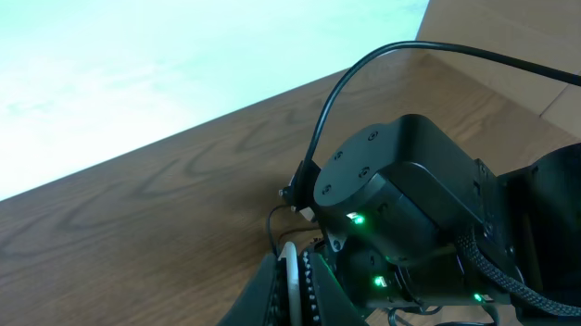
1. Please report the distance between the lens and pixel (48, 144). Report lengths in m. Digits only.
0.475
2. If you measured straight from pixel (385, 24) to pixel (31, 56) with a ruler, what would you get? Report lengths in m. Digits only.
0.761
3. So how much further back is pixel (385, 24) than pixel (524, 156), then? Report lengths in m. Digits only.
0.156
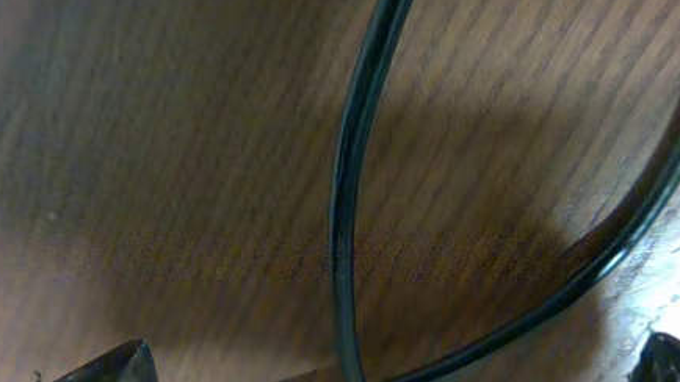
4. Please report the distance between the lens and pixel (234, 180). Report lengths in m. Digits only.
0.125
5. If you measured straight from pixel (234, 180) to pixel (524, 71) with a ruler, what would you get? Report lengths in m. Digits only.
0.071
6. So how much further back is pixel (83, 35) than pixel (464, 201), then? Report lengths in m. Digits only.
0.025
